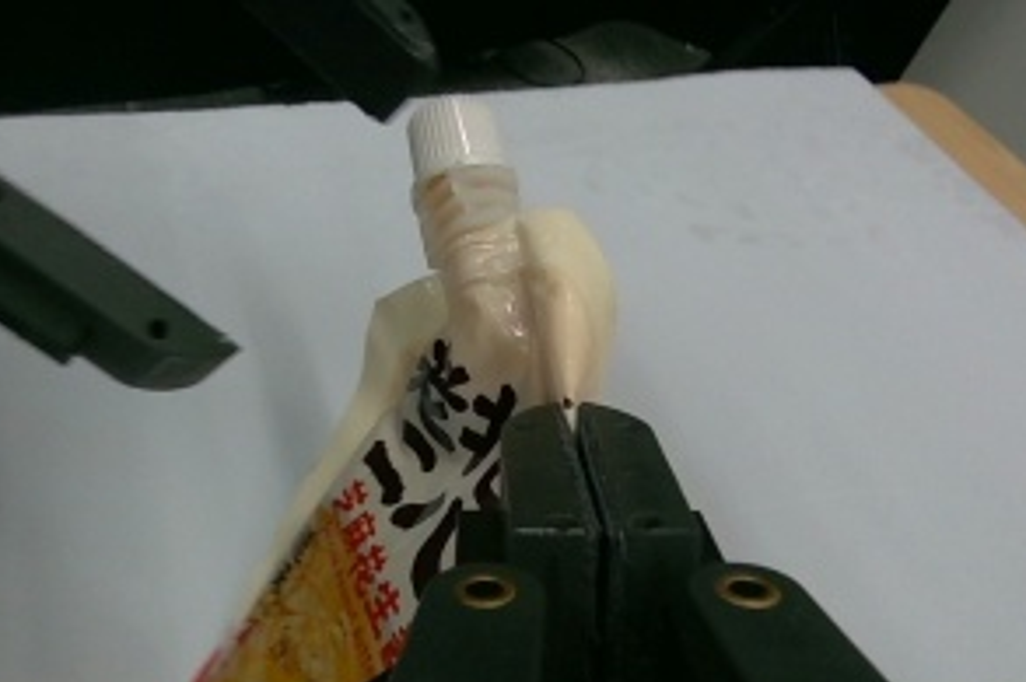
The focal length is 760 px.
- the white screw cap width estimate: 1.3 centimeters
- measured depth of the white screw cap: 11.8 centimeters
